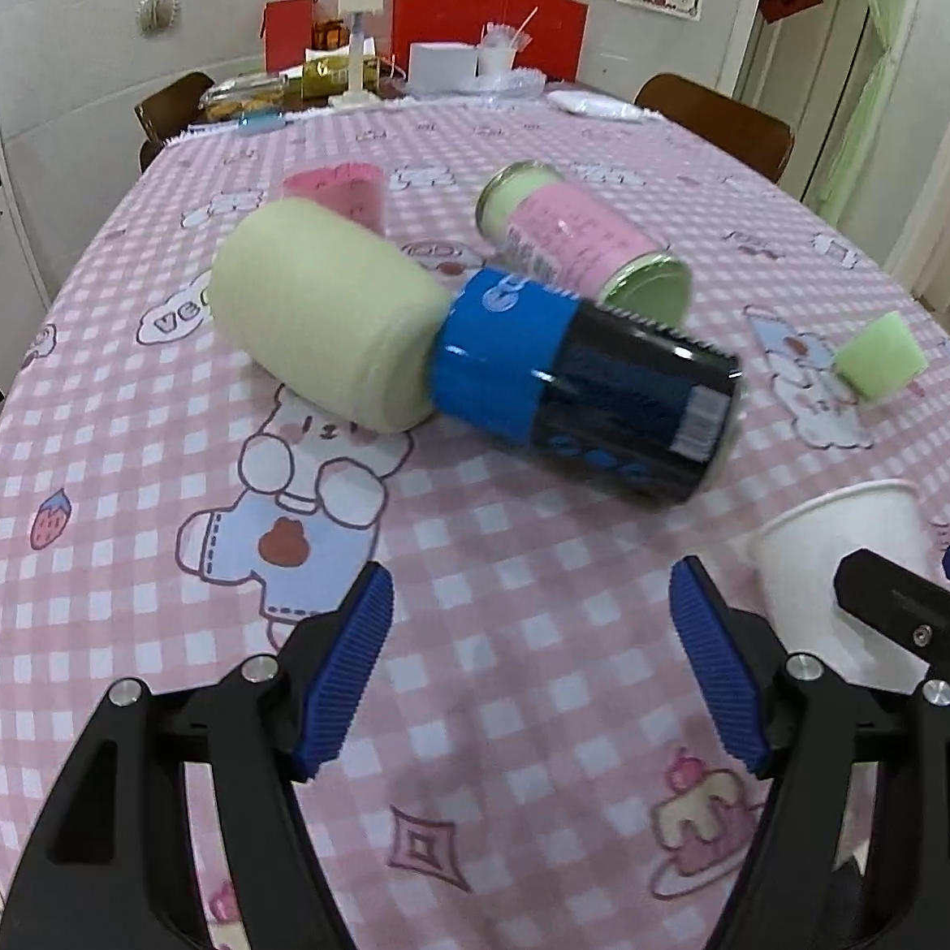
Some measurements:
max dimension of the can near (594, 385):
11.1 centimeters
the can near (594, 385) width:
5.9 centimeters
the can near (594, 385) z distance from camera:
16.8 centimeters
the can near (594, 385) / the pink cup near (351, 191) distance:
17.6 centimeters
